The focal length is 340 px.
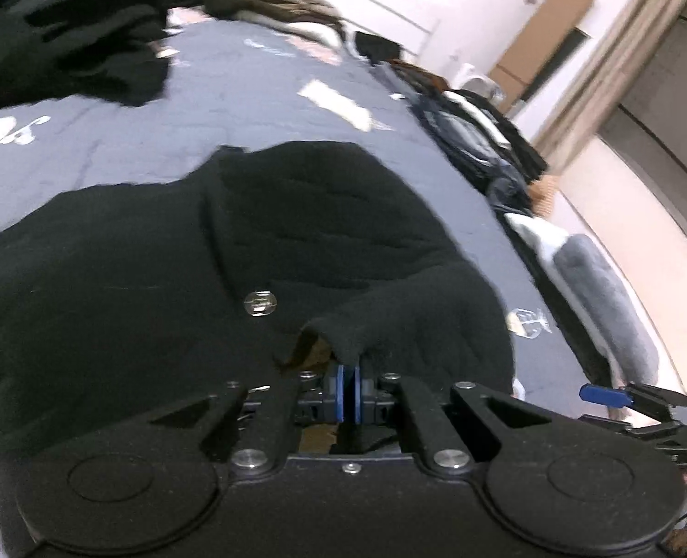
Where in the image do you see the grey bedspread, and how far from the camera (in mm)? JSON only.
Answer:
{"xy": [250, 97], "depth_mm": 588}

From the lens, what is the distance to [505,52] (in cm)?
167.6

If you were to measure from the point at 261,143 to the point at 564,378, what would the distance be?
2.100 feet

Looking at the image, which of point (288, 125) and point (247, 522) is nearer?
point (247, 522)

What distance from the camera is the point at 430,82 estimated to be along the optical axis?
110.7 centimetres

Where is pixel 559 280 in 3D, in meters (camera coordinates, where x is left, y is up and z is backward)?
(-0.448, -0.003, -0.614)

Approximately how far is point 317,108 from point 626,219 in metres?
1.498

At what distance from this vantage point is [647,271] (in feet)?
3.643

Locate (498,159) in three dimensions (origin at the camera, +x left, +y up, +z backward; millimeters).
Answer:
(-431, 334, -846)

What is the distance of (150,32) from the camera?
1.503 ft

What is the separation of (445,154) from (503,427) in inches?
39.87

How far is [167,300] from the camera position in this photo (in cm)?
23.3

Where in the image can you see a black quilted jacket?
(296, 230)

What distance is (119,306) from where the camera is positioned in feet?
0.692

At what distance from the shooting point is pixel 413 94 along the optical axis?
1.121m

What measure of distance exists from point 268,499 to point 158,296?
0.222 metres

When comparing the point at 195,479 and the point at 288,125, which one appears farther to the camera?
the point at 288,125

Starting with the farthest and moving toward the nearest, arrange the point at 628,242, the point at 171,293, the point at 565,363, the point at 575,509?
the point at 628,242
the point at 565,363
the point at 171,293
the point at 575,509

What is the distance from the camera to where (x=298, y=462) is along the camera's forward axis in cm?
6.1
